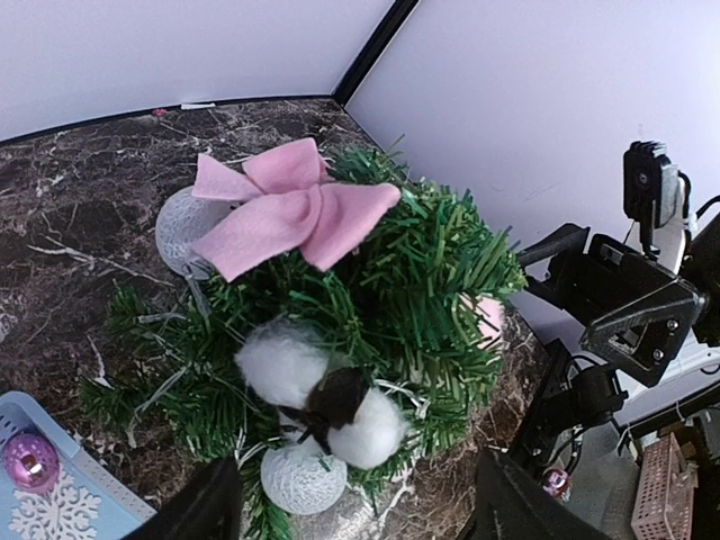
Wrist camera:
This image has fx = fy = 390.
Input: Using column numbers that increase to the right, is the column of the shiny pink bauble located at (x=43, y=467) the bigger number compared with the pink bow?
A. no
B. yes
Output: A
Input: To bring the shiny pink bauble toward the pink bow, should the gripper drag it rightward in the image?
A. yes
B. no
Output: A
Input: Going from the top of the image toward the bottom, which do you get to later: the pink bow or the shiny pink bauble?
A. the pink bow
B. the shiny pink bauble
Output: B
